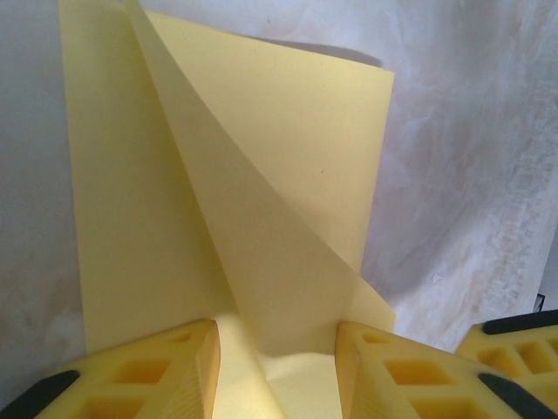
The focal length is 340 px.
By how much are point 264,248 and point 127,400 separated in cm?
4.9

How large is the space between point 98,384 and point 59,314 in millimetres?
16

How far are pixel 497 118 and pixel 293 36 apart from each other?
0.183m

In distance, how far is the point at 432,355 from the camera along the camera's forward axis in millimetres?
71

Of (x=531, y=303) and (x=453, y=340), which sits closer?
(x=453, y=340)

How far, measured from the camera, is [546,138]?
31.6cm

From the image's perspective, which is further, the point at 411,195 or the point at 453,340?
the point at 453,340

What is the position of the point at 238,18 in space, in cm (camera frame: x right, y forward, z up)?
(-0.8, 7.7, 4.4)

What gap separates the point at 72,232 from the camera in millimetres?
65

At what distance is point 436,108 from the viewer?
0.153 meters

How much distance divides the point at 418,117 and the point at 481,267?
184 mm

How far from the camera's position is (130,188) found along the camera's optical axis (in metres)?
0.070

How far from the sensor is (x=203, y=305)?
9.0 cm

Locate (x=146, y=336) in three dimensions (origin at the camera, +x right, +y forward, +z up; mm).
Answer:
(-30, 79, -29)

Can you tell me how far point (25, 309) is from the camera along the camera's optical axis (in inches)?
2.45

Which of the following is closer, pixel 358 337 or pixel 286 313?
pixel 358 337

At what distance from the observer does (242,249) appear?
0.301 feet

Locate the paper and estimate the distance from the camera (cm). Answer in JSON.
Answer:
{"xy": [262, 175], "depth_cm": 9.1}
